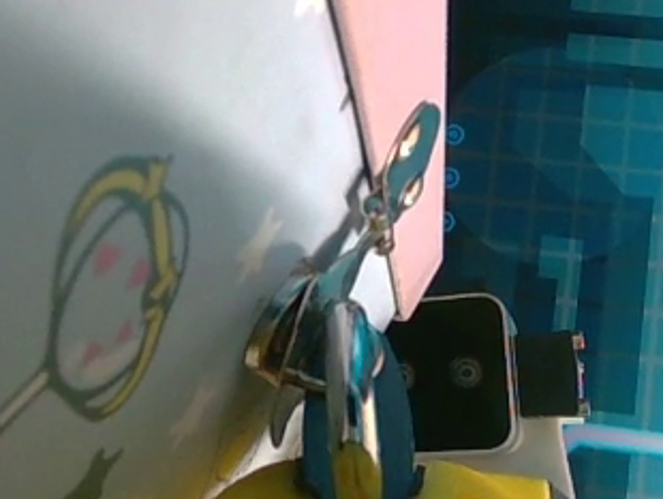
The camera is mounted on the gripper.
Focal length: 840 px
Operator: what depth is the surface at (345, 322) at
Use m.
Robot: approx. 0.084 m
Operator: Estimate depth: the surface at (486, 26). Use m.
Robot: approx. 0.702 m
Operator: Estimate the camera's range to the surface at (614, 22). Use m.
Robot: approx. 0.685 m
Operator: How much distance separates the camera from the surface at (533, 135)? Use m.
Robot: approx. 0.689 m
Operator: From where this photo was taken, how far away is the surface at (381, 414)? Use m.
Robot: approx. 0.082 m
